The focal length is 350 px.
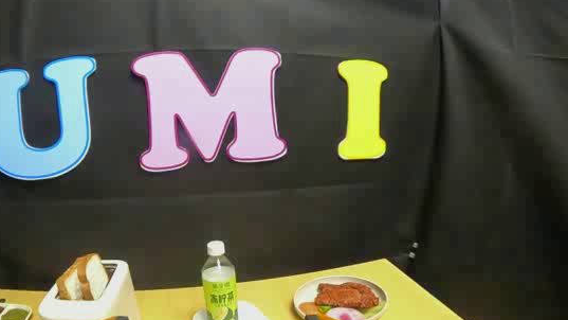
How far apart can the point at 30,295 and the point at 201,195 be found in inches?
22.35

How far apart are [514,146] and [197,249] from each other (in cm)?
85.6

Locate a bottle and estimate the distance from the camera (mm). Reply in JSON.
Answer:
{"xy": [218, 288], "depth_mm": 546}

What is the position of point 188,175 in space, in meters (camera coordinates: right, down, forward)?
(-0.213, 0.038, 0.757)

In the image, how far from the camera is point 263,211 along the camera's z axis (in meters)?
0.822

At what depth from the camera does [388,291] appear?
2.279 feet

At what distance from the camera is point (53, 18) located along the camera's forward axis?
61.1 centimetres

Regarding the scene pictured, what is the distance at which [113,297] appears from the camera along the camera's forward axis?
0.458 meters

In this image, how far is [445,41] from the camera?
35.34 inches

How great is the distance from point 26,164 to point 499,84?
119.3cm

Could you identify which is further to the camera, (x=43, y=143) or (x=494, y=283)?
(x=494, y=283)

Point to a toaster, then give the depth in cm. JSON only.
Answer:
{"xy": [88, 312], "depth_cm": 39.9}

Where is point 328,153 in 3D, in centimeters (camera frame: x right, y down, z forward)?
(11.0, -2.0, 84.9)

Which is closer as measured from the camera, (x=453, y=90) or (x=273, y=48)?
(x=273, y=48)

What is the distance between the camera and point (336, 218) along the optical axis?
88.3 centimetres

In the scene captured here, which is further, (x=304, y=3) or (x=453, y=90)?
(x=453, y=90)

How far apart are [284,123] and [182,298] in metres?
0.525

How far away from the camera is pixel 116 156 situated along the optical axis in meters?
0.704

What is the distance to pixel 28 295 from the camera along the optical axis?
0.659m
